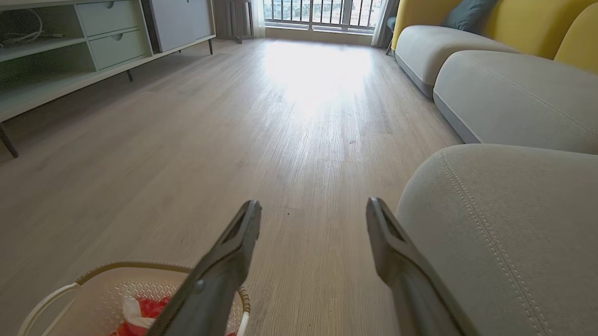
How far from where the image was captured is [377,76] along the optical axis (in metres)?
2.117

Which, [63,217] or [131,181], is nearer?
[63,217]

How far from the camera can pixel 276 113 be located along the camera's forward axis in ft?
4.634

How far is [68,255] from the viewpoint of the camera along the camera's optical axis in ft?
2.181

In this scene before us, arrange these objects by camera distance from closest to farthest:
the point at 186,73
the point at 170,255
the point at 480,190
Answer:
the point at 480,190 < the point at 170,255 < the point at 186,73

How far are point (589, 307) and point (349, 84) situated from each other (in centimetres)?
183.6

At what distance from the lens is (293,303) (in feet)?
1.865

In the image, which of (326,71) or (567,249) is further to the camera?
(326,71)

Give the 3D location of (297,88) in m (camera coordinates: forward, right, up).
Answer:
(1.769, -0.006, 0.527)

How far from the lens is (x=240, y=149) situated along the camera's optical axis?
110.1 centimetres

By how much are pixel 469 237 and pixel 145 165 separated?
3.349ft

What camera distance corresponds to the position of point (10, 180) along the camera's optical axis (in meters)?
0.904

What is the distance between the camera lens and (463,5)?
2.120 metres

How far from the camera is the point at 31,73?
1.289 m

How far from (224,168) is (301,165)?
28.0 centimetres

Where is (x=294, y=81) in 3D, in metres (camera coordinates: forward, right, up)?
(1.916, -0.034, 0.626)

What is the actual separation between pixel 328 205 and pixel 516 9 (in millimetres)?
1896
